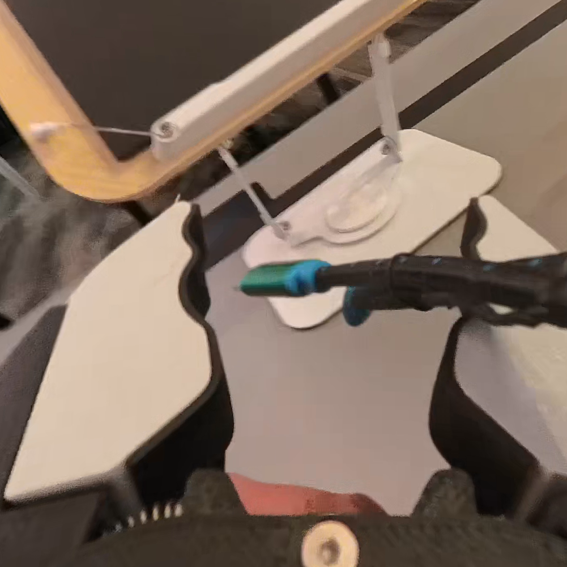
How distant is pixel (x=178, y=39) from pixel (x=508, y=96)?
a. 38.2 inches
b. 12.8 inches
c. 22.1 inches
b. 12.8 inches
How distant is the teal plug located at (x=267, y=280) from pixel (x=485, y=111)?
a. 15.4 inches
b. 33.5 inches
a. 15.4 inches
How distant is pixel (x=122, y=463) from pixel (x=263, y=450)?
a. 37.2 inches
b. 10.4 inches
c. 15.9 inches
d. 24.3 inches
b. 10.4 inches
